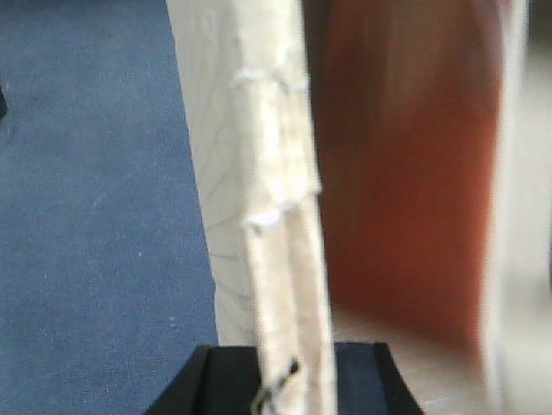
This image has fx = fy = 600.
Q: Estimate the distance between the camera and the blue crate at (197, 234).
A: I don't see any blue crate in this image.
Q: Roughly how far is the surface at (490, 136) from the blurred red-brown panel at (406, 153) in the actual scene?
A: That's roughly 3.4cm.
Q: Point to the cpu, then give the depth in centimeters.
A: I don't see the cpu anywhere in the frame.
